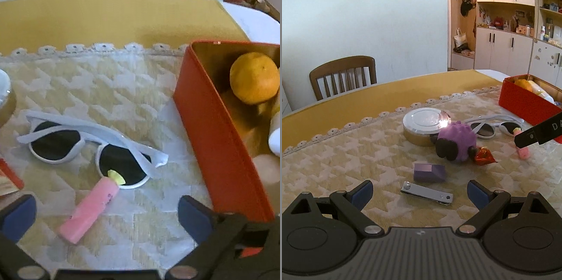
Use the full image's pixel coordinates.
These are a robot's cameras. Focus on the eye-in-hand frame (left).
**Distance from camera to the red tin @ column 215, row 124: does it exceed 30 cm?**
No.

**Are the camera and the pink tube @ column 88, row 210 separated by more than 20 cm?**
No.

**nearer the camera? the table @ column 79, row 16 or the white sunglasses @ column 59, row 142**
The white sunglasses.

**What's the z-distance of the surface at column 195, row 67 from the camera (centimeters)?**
Around 20.3 cm.

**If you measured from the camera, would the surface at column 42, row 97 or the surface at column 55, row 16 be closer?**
The surface at column 42, row 97.

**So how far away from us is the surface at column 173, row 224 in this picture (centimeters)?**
Around 18.6 cm.

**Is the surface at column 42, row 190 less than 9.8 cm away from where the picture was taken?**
No.

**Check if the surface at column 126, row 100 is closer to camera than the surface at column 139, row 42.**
Yes.

